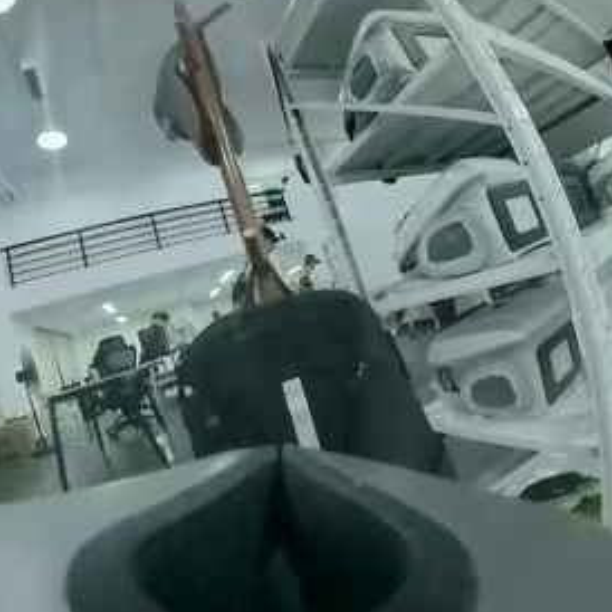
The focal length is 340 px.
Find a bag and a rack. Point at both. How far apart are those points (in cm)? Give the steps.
Bag: pixel (322, 340), depth: about 39.9 cm
Rack: pixel (521, 85), depth: about 69.3 cm
Gap in the image plane: about 82.2 cm
Depth gap = 69.3 - 39.9 = 29.4 cm
Total distance = sqrt(gap in the image plane^2 + depth gap^2) = sqrt(82.2^2 + 29.4^2) = 87.3 cm
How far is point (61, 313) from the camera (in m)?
5.353
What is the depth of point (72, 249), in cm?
553.4
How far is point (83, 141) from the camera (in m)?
5.234
